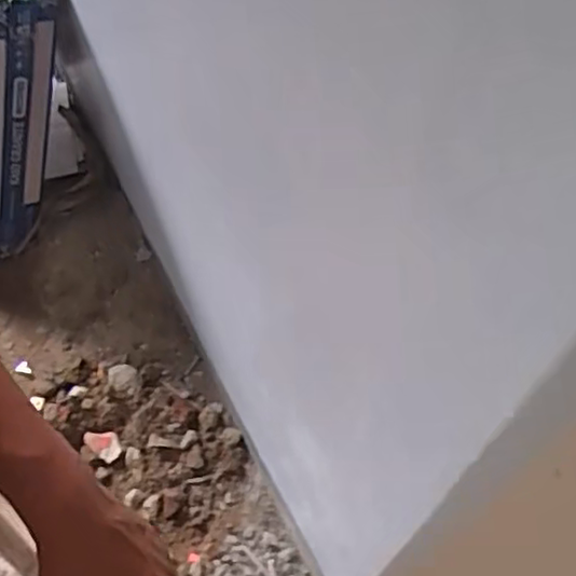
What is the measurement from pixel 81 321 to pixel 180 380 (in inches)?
9.37

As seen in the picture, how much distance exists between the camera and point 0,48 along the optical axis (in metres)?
1.01

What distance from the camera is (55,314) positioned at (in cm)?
137.4

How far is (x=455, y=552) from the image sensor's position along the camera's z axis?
4.133 ft

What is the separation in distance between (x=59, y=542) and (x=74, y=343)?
0.95m

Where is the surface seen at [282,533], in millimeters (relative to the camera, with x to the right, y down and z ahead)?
(-11, 405, 1181)

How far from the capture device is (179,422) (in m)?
1.25

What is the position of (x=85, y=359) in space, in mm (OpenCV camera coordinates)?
(-372, 132, 1290)

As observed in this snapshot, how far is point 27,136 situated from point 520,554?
1.12m

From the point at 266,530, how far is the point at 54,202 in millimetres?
778

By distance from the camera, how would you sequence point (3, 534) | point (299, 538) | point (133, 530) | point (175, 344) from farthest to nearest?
1. point (175, 344)
2. point (299, 538)
3. point (3, 534)
4. point (133, 530)

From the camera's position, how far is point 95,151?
4.531 ft

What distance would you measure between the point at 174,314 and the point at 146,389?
0.15 m

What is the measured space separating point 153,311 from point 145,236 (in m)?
0.15

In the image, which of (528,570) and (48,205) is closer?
(528,570)

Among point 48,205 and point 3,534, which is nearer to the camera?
point 3,534

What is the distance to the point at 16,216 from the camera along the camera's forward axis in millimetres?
1281

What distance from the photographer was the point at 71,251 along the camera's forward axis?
4.571 ft

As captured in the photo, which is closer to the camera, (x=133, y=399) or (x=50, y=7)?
(x=50, y=7)

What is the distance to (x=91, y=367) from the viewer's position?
1275mm

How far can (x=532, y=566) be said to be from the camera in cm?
127.7

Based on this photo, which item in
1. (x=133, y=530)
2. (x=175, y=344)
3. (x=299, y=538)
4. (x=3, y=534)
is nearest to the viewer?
(x=133, y=530)

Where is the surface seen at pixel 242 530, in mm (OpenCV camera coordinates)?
(-78, 405, 1195)
